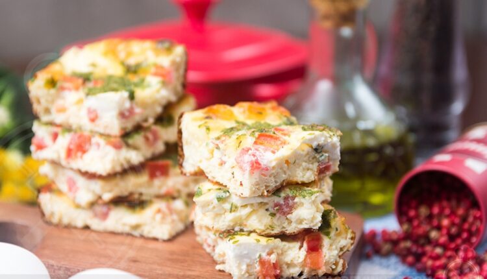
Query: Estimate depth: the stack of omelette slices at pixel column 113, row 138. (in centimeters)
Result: 46.7 centimeters.
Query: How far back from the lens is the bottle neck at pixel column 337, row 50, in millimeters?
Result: 549 millimeters.
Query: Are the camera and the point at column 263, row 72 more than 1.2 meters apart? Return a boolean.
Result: False
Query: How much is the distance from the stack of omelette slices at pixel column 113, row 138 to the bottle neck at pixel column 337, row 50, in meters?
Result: 0.146 meters.
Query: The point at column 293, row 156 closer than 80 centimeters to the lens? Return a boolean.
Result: True
